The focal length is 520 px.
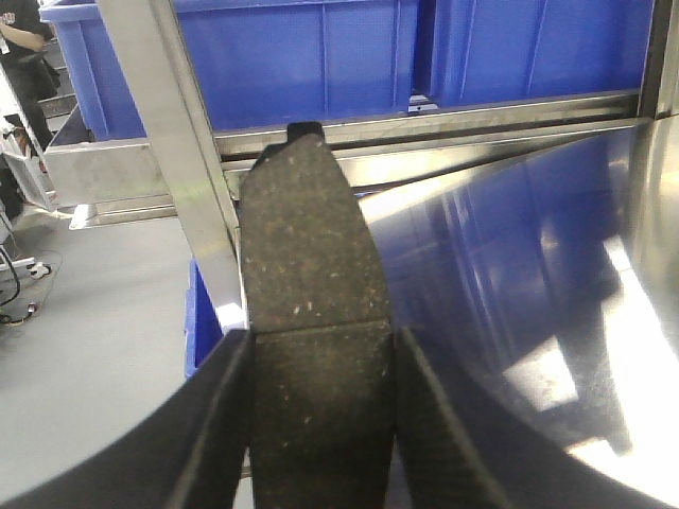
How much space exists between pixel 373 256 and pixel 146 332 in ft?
5.895

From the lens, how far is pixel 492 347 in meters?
0.391

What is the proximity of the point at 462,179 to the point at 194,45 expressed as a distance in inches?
14.30

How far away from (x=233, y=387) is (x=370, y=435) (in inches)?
1.45

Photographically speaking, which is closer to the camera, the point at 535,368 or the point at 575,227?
the point at 535,368

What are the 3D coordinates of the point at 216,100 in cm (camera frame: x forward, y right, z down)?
(68.4, -14.4, -17.1)

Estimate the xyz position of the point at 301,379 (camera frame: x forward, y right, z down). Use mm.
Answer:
(112, -6, 32)

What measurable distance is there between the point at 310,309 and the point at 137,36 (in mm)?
474

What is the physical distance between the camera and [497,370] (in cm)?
37.3

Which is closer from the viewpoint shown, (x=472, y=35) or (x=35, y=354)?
(x=472, y=35)

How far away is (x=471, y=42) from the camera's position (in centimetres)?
67.8

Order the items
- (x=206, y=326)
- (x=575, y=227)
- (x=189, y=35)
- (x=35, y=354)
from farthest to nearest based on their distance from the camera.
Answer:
1. (x=35, y=354)
2. (x=206, y=326)
3. (x=189, y=35)
4. (x=575, y=227)

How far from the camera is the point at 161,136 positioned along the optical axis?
554 millimetres

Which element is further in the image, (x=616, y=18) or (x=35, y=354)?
(x=35, y=354)

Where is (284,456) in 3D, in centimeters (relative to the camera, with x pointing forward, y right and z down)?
(11.4, -0.9, 4.9)

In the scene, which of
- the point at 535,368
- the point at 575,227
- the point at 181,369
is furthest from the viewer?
the point at 181,369

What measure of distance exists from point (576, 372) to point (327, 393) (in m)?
0.305

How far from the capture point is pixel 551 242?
0.492 m

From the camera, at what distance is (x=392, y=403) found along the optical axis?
0.114 m

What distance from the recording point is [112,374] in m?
1.620

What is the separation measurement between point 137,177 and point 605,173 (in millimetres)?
535

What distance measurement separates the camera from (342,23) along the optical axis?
0.666 meters

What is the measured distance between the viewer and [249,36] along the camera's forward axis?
647 mm
